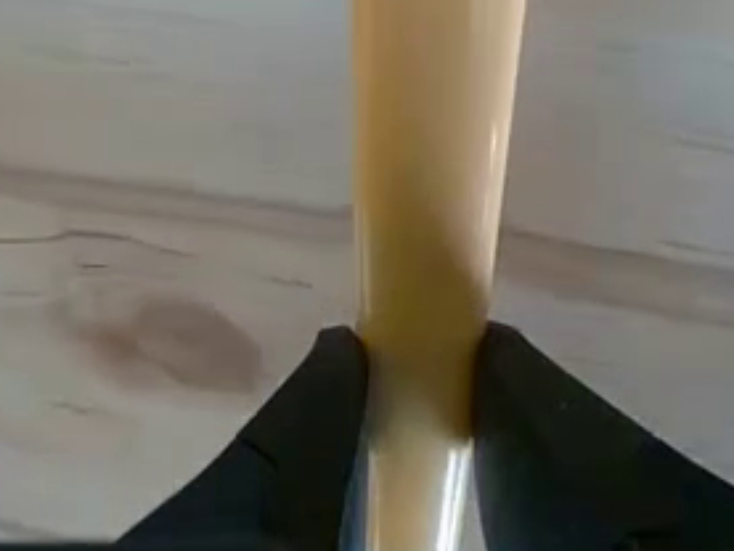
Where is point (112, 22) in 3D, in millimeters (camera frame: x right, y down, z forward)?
(-45, -45, 148)

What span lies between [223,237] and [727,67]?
89mm

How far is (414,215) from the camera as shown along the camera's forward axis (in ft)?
0.29

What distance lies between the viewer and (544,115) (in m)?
0.14

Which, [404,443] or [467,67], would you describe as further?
[404,443]

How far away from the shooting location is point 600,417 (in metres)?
0.08

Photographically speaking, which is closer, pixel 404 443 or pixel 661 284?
pixel 404 443

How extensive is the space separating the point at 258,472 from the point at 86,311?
0.11m

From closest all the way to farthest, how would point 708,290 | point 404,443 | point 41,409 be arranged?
point 404,443
point 708,290
point 41,409

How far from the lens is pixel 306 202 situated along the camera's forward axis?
150 mm

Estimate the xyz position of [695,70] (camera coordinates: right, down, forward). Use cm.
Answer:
(4.9, -3.1, 12.7)

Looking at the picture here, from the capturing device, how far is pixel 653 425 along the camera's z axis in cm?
14.8

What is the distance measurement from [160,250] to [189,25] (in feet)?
0.14

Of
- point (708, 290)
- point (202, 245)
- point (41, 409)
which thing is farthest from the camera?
point (41, 409)

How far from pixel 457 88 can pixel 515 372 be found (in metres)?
0.03

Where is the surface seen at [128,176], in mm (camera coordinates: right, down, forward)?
(-44, -19, 158)

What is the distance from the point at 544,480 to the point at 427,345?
0.03m

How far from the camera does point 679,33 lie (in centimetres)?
12.6

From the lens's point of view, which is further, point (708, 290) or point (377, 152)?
point (708, 290)

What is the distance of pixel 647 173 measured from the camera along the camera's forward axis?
13.4cm

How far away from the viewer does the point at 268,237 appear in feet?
0.51

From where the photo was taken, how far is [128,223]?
0.16 metres
